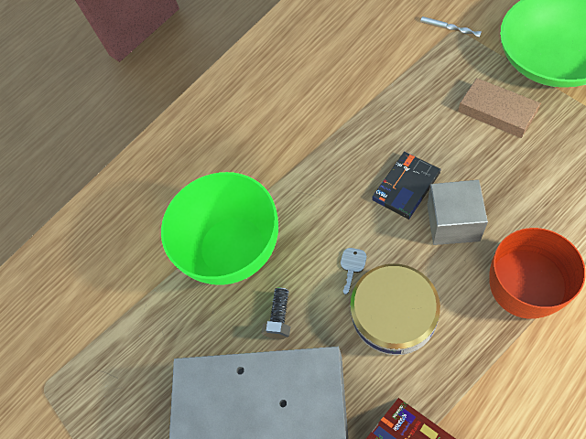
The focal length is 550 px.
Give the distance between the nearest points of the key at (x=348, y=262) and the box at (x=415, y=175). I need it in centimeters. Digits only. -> 5.8
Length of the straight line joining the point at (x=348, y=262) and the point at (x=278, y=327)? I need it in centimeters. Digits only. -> 10.4
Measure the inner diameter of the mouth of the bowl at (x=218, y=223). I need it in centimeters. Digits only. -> 11.5
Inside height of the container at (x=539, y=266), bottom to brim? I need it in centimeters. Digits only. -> 4.6
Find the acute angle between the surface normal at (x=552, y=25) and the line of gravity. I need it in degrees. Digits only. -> 34
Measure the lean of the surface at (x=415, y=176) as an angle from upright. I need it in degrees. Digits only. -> 90
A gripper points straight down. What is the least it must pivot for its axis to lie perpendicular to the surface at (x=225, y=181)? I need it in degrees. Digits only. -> 83
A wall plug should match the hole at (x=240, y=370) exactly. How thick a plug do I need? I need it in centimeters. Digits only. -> 0.7
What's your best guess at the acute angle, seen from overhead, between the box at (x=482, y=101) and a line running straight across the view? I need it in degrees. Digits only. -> 35
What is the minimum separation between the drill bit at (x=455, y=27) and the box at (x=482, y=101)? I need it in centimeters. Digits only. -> 8.1
